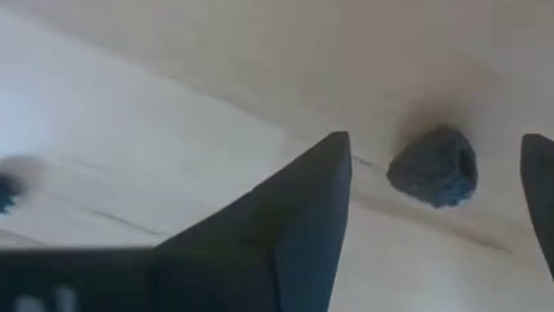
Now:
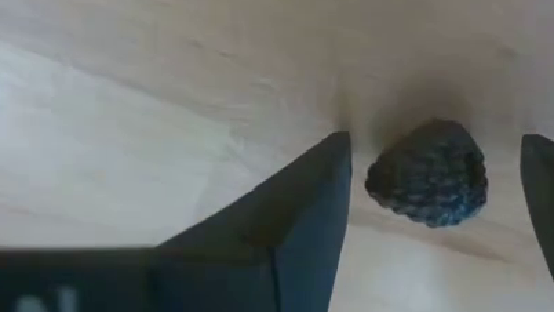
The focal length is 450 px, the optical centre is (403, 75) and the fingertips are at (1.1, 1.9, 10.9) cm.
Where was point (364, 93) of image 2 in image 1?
[383, 106]
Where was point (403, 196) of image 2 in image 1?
[414, 183]
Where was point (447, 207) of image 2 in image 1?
[449, 193]
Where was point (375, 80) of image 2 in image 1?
[390, 97]
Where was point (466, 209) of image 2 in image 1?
[465, 195]
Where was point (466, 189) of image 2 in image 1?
[464, 179]
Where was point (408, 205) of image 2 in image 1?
[418, 190]
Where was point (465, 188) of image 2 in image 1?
[463, 178]
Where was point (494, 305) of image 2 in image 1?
[499, 293]
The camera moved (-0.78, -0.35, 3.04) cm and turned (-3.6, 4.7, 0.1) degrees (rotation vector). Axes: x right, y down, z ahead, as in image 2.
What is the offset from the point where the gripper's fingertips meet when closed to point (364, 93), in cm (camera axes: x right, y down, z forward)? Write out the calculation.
Match in image 1: (383, 106)
Lens distortion: small
Without the rotation = (383, 106) rotated by (3.6, -4.7, -0.1) degrees = (346, 78)
Parallax in x = 346 − 364 = -18 px
Pixels from centre = 346 − 403 = -57 px
Depth = (focal length × move right − pixels from centre × move ahead) ÷ parallax = (450 × (-0.78) − (-57) × 3.04) ÷ (-18) = (-351 − (-173.28)) ÷ (-18) = -177.72 ÷ (-18) = 9.9 cm
Right of the camera = (x − centre x) × depth ÷ focal length = (364 − 403) × 9.9 ÷ 450 = -0.9 cm
Down from the camera = (y − centre y) × depth ÷ focal length = (93 − 75) × 9.9 ÷ 450 = 0.4 cm
From the fingertips = (right, down, depth) − fingertips = (-0.9, 0.4, 9.9) − (1.1, 1.9, 10.9) = (-2.0, -1.5, -1.0) cm
Between the fingers? maybe
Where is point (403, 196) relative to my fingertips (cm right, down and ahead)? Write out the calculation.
Match in image 1: (414, 183)
Lens distortion: small
Without the rotation = (414, 183) rotated by (3.6, -4.7, -0.1) degrees = (377, 154)
Parallax in y = 154 − 196 = -42 px
Pixels from centre = 154 − 75 = 79 px
Depth = (focal length × move down − pixels from centre × move ahead) ÷ parallax = (450 × (-0.35) − 79 × 3.04) ÷ (-42) = (-157.5 − 240.16) ÷ (-42) = -397.66 ÷ (-42) = 9.5 cm
Right of the camera = (x − centre x) × depth ÷ focal length = (403 − 403) × 9.5 ÷ 450 = 0.0 cm
Down from the camera = (y − centre y) × depth ÷ focal length = (196 − 75) × 9.5 ÷ 450 = 2.6 cm
From the fingertips = (right, down, depth) − fingertips = (0.0, 2.6, 9.5) − (1.1, 1.9, 10.9) = (-1.1, 0.7, -1.4) cm
Between the fingers? yes
